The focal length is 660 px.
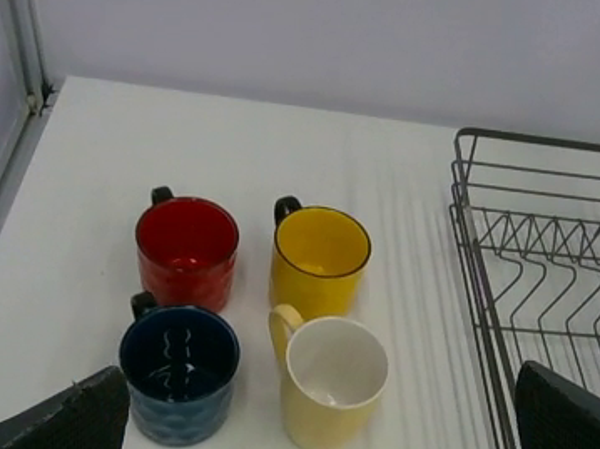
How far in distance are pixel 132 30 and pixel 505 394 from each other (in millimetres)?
595

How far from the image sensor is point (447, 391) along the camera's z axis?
594mm

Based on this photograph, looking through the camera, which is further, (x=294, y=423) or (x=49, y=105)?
(x=49, y=105)

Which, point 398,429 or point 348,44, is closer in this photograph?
point 398,429

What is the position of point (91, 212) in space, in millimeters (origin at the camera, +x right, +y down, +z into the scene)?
(-217, -11, 695)

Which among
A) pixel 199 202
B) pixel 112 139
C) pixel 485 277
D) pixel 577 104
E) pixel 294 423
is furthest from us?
pixel 577 104

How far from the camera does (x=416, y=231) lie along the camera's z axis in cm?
74.0

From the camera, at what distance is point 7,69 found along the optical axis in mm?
801

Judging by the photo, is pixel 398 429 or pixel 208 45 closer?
pixel 398 429

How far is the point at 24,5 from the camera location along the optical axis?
0.782 m

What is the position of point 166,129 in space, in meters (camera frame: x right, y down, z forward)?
(-0.159, -0.112, 0.805)

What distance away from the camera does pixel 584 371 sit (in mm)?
629

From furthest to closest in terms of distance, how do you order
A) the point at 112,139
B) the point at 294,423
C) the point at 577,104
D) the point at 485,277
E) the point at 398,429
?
1. the point at 577,104
2. the point at 112,139
3. the point at 485,277
4. the point at 398,429
5. the point at 294,423

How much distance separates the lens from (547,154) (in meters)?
0.880

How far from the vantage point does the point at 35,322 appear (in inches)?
23.25

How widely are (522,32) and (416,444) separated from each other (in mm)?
525

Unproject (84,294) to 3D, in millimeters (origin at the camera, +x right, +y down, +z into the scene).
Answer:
(-203, 67, 620)

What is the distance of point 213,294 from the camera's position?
588 millimetres

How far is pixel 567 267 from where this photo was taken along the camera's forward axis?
0.727 metres

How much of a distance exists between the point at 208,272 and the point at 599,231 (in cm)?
48.3

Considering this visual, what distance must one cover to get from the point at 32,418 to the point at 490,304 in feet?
1.948

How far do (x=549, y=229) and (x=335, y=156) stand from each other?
270mm

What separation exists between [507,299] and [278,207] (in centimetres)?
26.1
